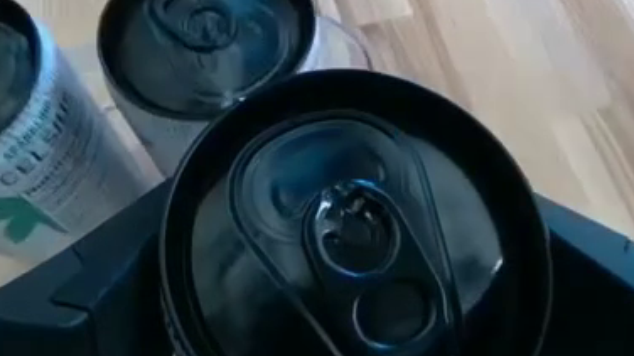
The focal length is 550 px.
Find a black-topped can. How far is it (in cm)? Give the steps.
Position in the image: (358, 257)
Edge pixels: (162, 237), (547, 237)
Apparent size = 547 − 162 = 385 px
Physical size ≈ 5.6 cm
Distance from the camera = focal length × physical size ÷ apparent size = 550 × 5.6 ÷ 385 = 8.0 cm
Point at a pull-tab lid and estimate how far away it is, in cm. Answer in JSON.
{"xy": [208, 19], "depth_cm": 13.5}
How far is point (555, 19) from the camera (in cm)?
32.6
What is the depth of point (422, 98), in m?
0.087
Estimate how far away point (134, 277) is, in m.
0.073
